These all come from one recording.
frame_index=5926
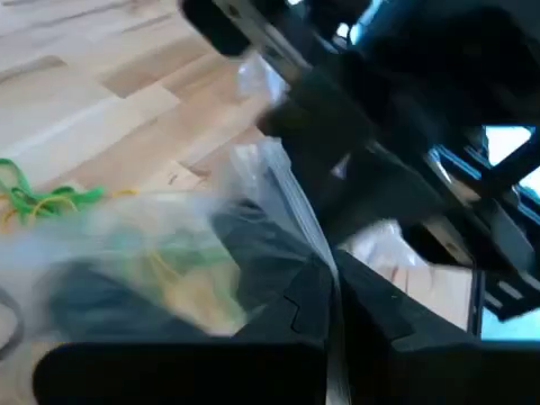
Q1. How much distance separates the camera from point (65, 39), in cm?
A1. 41.4

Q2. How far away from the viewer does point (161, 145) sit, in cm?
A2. 37.7

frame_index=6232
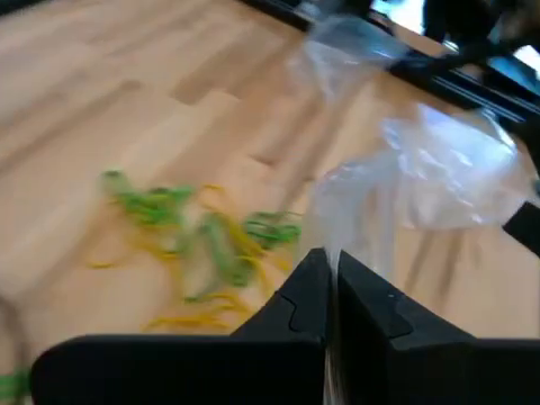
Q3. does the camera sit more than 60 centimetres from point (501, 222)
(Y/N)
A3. N

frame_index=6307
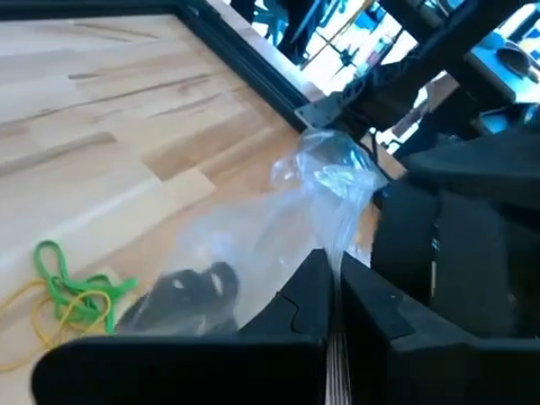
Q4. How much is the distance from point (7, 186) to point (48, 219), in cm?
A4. 4.6

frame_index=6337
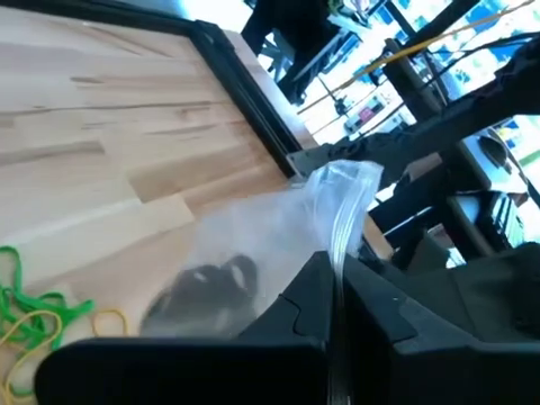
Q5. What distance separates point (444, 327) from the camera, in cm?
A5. 6.0

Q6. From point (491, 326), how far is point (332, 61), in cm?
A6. 277.0

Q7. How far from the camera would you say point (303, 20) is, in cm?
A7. 220.3

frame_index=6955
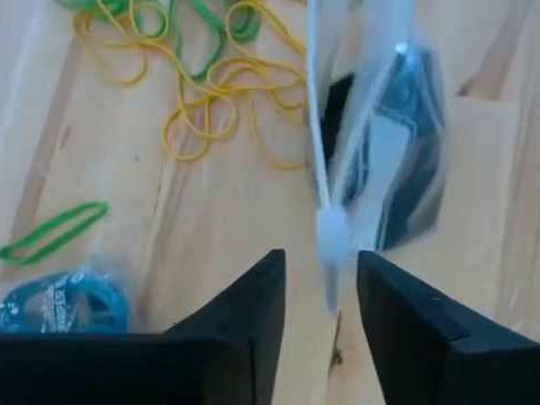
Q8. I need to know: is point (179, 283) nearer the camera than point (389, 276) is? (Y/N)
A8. N

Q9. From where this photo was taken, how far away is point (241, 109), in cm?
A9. 25.0

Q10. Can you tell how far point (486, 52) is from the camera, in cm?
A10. 22.7

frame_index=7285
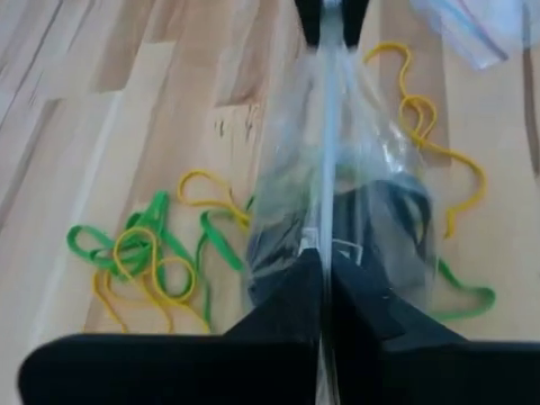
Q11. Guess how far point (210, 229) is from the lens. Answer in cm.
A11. 24.2

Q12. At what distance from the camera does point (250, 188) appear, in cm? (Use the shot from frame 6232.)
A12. 38.8

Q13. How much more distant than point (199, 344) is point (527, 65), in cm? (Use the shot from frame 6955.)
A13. 18.5

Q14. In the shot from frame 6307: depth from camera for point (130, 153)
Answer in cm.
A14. 41.4

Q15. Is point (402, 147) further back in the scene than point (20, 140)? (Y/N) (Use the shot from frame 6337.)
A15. Y

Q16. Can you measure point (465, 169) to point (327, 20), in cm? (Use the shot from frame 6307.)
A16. 272.3

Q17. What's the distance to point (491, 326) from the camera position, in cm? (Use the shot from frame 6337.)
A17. 12.9

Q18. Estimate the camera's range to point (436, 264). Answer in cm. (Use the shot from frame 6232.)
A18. 37.2

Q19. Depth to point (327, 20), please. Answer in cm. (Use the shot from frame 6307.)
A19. 251.5

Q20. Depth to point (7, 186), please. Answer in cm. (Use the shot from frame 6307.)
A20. 32.5

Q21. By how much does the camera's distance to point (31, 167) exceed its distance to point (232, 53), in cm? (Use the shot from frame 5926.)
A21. 15.0

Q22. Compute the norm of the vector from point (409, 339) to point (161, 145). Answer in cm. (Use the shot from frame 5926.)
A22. 35.5

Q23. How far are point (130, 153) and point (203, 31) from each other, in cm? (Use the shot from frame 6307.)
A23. 32.5

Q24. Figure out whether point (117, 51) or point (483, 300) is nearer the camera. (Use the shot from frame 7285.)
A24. point (483, 300)

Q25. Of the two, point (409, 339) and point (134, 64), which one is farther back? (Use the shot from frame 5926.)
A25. point (134, 64)

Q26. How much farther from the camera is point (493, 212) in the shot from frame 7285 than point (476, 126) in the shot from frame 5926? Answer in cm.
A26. 7.1

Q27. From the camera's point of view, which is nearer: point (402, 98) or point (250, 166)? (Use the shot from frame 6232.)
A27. point (250, 166)

